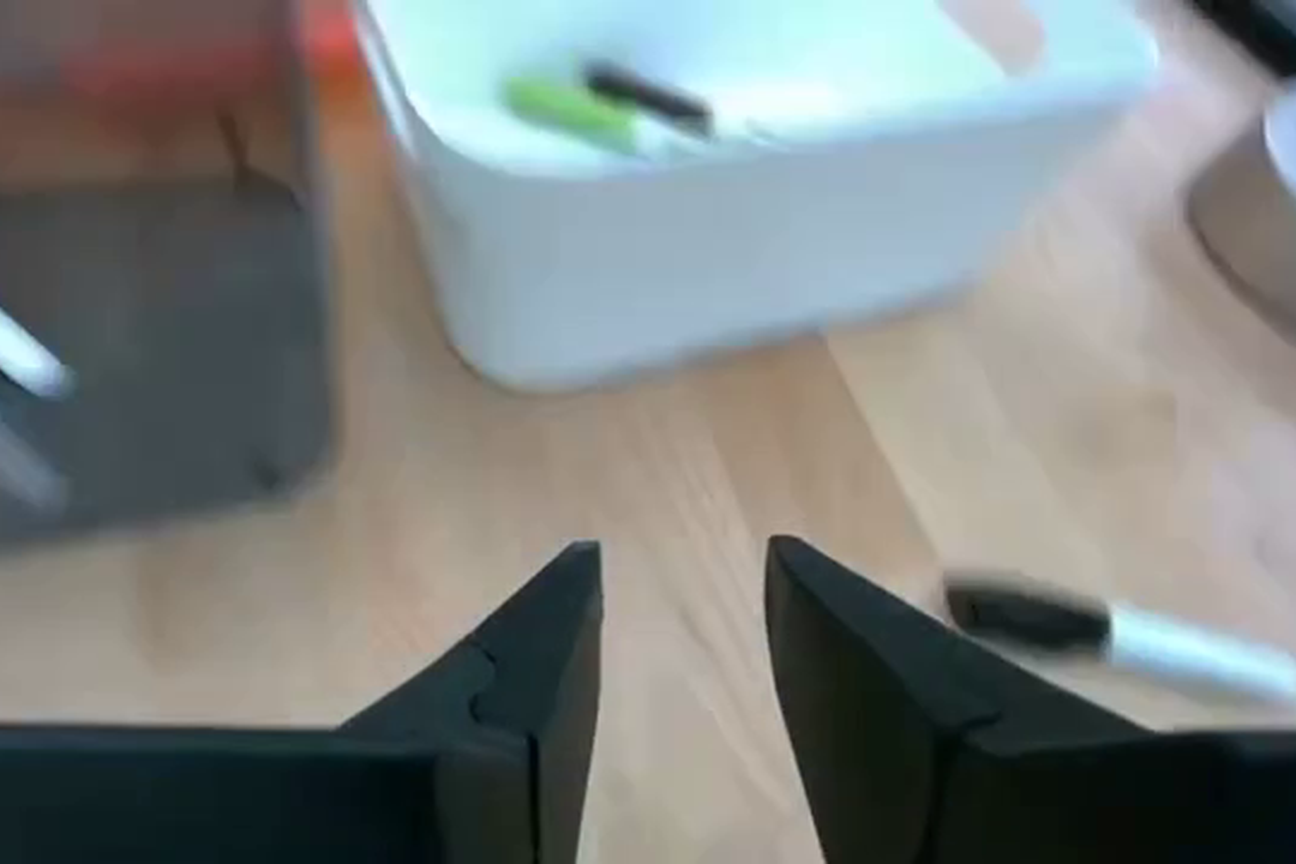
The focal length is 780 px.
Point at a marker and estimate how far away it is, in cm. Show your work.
Location: (1129, 637)
Opposite edges: (1116, 668), (1132, 606)
Span in the image = √((1132 − 1116)² + (668 − 606)²) = 64 px
True span ≈ 1.6 cm
Depth = focal length × true span ÷ span in the image = 780 × 1.6 ÷ 64 = 19.5 cm
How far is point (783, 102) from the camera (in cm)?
29.6
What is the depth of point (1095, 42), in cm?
21.5
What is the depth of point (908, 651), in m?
0.071
